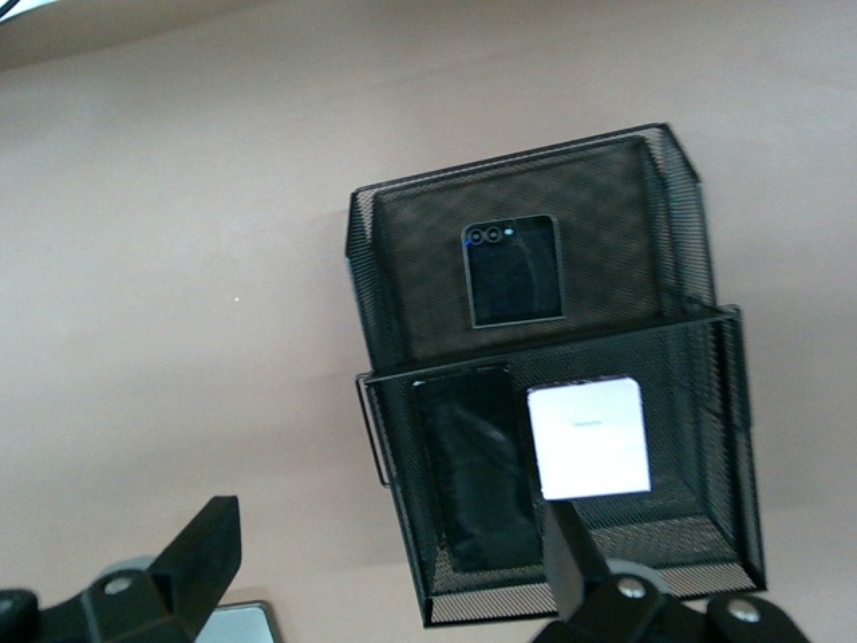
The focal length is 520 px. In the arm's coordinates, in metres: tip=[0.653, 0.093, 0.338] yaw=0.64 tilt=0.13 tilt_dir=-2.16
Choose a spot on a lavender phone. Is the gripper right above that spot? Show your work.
Lavender phone: pixel (589, 440)
Where the gripper would land: (449, 362)
Gap right in the picture ≈ 0.099 m
Gap up in the picture ≈ -0.053 m
Picture right, in the arm's axes = (cos(yaw), sin(yaw)) = (cos(0.64), sin(0.64)) = (0.802, 0.597)
Picture up, in the arm's axes = (-sin(yaw), cos(yaw)) = (-0.597, 0.802)
Move = gap right × picture right + gap up × picture up = 0.099 × (0.802, 0.597) + (-0.053) × (-0.597, 0.802) = (0.111, 0.017) m
New position = tip + move = (0.653, 0.093) + (0.111, 0.017) = (0.764, 0.110) m
Distance to move = √(0.111² + 0.017²) = 0.112 m
Lined up (within 0.02 m)? 0.112 ≥ 0.02, so no
